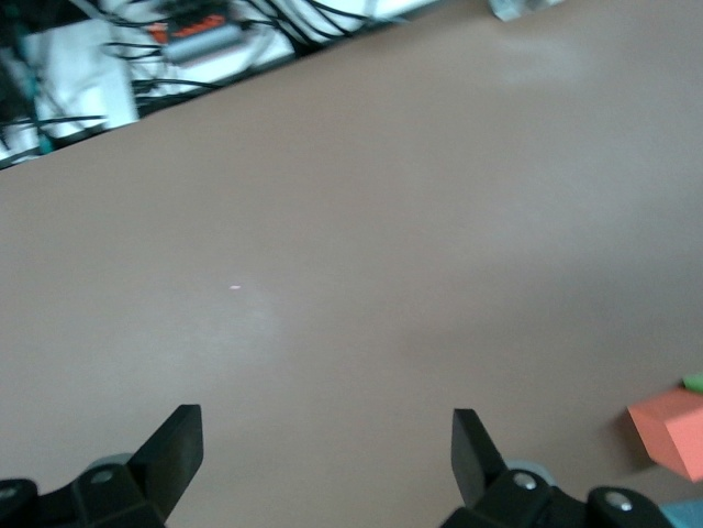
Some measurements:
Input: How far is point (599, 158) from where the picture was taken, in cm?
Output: That's 49.1cm.
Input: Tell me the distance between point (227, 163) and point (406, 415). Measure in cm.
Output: ~36.7cm
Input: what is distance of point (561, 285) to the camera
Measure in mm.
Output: Looks like 485mm.
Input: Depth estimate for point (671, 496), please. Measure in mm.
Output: Depth: 463mm.
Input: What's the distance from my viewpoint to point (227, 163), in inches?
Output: It's roughly 20.4in from the lens.
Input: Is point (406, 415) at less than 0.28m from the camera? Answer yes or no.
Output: No
